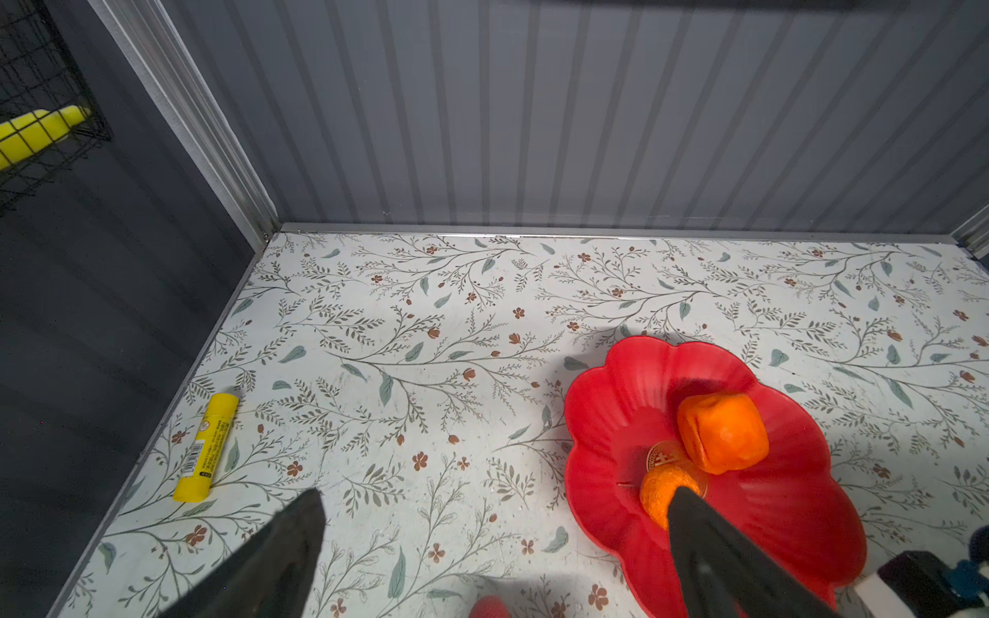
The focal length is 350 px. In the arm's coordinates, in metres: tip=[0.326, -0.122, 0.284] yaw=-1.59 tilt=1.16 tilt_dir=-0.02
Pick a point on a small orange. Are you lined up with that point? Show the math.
Small orange: pixel (667, 477)
Where the gripper would land, going straight down: (490, 584)
Gap right in the image ≈ 0.159 m
Gap up in the image ≈ 0.067 m
Image right, in the arm's axes = (cos(yaw), sin(yaw)) = (cos(-1.59), sin(-1.59)) = (-0.019, -1.000)
Image up, in the arm's axes = (-sin(yaw), cos(yaw)) = (1.000, -0.019)
Move = gap right · image right + gap up · image up = 0.159 · (-0.019, -1.000) + 0.067 · (1.000, -0.019) = (0.064, -0.160) m
New position = tip + move = (0.326, -0.122) + (0.064, -0.160) = (0.390, -0.282) m
Distance to move = √(0.064² + (-0.160)²) = 0.172 m
Lined up (within 0.02 m)? 0.172 ≥ 0.02, so no
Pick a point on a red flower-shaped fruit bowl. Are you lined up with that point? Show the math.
Red flower-shaped fruit bowl: pixel (784, 500)
Where the gripper would land, going straight down: (490, 584)
Gap right in the image ≈ 0.276 m
Gap up in the image ≈ 0.054 m
Image right, in the arm's axes = (cos(yaw), sin(yaw)) = (cos(-1.59), sin(-1.59)) = (-0.019, -1.000)
Image up, in the arm's axes = (-sin(yaw), cos(yaw)) = (1.000, -0.019)
Move = gap right · image right + gap up · image up = 0.276 · (-0.019, -1.000) + 0.054 · (1.000, -0.019) = (0.049, -0.277) m
New position = tip + move = (0.326, -0.122) + (0.049, -0.277) = (0.375, -0.399) m
Distance to move = √(0.049² + (-0.277)²) = 0.281 m
Lined up (within 0.02 m)? 0.281 ≥ 0.02, so no
